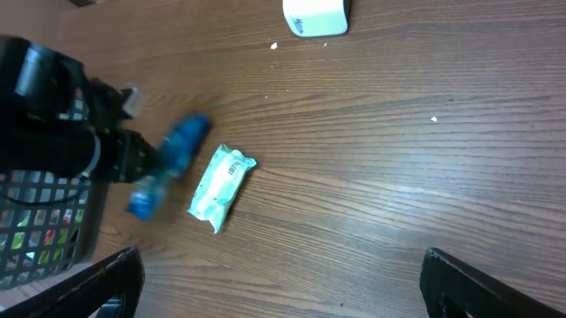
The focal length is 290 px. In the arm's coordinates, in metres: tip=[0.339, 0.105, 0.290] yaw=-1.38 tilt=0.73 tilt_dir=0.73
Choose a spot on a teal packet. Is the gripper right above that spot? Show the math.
Teal packet: at (228, 167)
Where the gripper would land: (378, 224)
Error right in the image ≈ -0.215 m
Error up in the image ≈ 0.081 m
Image right, in the arm's axes = (cos(yaw), sin(yaw)) = (cos(-1.38), sin(-1.38)) = (0.190, -0.982)
Image up, in the arm's axes = (-sin(yaw), cos(yaw)) = (0.982, 0.190)
Move = error right × image right + error up × image up = -0.215 × (0.190, -0.982) + 0.081 × (0.982, 0.190) = (0.039, 0.227) m
Target = tip + move = (0.339, 0.105) + (0.039, 0.227) = (0.378, 0.332) m
Distance to move = √(0.039² + 0.227²) = 0.230 m
Lined up (within 0.02 m)? 0.230 ≥ 0.02, so no
